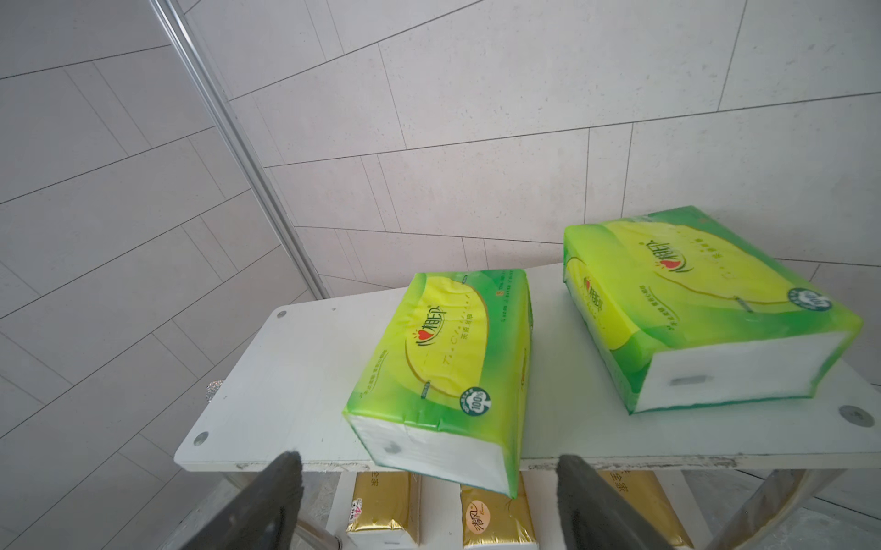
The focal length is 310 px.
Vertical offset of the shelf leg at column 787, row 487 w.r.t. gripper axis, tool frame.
Roughly 4.8 inches down.
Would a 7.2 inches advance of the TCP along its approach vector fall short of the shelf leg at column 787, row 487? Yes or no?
No.
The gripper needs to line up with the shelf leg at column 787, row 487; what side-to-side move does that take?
Estimate: 9.9 inches right.
